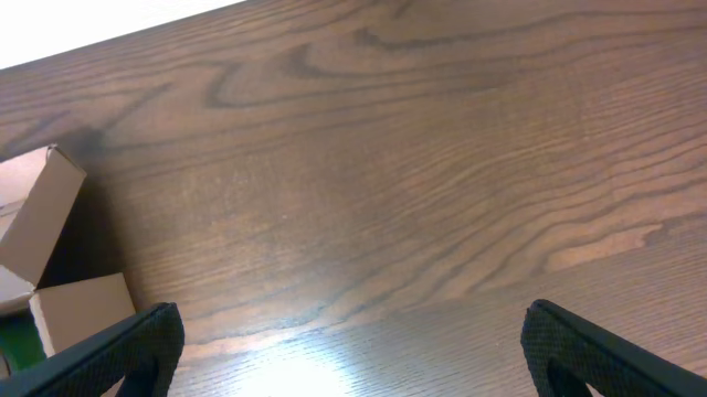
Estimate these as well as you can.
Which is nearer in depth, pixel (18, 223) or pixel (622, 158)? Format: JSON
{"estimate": "pixel (18, 223)"}
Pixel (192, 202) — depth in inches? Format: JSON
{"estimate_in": 14.2}
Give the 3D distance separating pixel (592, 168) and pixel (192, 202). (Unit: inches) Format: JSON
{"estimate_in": 15.7}
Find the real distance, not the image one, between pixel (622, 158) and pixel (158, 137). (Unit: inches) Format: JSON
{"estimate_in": 18.3}
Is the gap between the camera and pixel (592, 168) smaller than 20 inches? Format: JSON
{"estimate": true}
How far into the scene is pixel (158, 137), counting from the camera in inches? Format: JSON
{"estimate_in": 14.4}
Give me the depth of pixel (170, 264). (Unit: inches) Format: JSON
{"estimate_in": 14.1}
